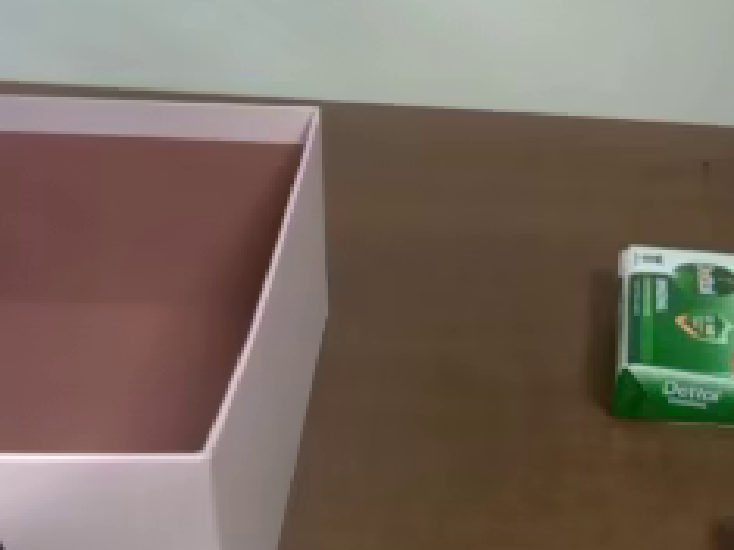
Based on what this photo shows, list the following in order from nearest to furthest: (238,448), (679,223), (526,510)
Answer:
(238,448) → (526,510) → (679,223)

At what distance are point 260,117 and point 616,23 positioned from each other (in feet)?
0.94

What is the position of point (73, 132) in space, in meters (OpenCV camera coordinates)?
(-0.108, -0.054, 0.395)

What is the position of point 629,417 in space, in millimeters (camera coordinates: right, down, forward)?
(98, 53, 372)

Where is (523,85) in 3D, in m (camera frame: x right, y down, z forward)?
(0.096, -0.116, 0.610)

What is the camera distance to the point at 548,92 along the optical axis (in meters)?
0.61

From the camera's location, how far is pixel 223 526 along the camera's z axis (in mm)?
238

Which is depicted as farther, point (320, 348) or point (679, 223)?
point (679, 223)

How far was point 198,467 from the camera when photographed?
223mm

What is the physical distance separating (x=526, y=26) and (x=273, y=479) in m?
0.37

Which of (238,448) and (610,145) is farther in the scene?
(610,145)

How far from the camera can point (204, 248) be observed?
1.377 feet

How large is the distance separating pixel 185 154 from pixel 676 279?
0.650 feet

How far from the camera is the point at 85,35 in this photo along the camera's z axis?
2.085 ft

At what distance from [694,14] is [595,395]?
29.4 centimetres

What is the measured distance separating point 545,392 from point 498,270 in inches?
3.55

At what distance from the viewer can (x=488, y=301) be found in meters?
0.44

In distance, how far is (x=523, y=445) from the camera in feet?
1.19

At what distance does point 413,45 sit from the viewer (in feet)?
1.99

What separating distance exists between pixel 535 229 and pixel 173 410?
20.1cm

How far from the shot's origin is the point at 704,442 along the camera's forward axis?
359 millimetres

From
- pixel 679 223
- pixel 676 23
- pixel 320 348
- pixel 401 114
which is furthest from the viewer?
pixel 401 114

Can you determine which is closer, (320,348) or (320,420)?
(320,420)
